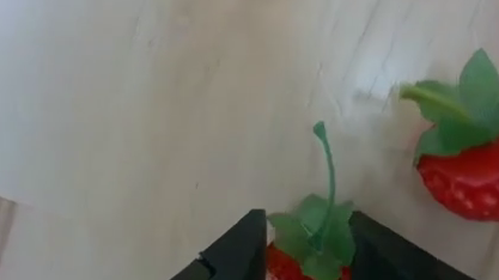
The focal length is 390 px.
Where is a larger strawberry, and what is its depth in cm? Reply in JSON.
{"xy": [485, 154], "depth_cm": 8.9}
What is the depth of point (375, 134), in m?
0.113
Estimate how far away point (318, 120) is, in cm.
11.2
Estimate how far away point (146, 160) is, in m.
0.115
